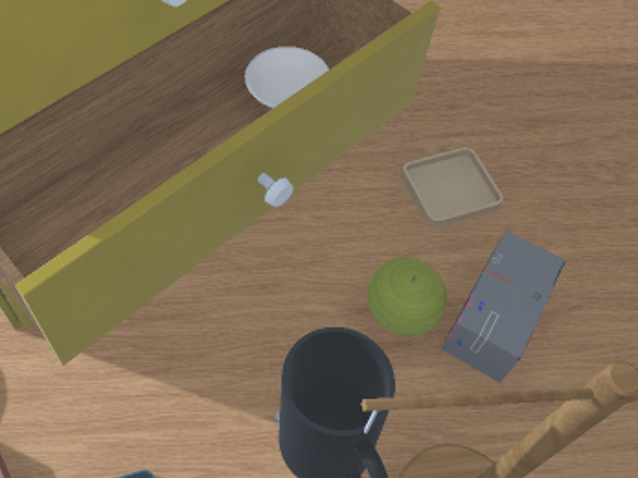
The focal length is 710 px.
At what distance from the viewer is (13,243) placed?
0.646 m

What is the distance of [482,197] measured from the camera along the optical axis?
90.7 cm

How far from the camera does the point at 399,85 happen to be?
721mm

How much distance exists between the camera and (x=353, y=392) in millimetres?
513

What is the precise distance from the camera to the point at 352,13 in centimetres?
74.5

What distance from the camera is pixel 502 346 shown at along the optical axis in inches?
28.89

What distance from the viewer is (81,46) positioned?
1.753 ft

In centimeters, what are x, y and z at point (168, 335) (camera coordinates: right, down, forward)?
(-16.5, 10.5, 78.0)

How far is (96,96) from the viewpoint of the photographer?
2.062 ft

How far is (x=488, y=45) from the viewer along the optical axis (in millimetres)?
1050

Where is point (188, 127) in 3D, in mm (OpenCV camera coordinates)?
(-137, -117, 733)
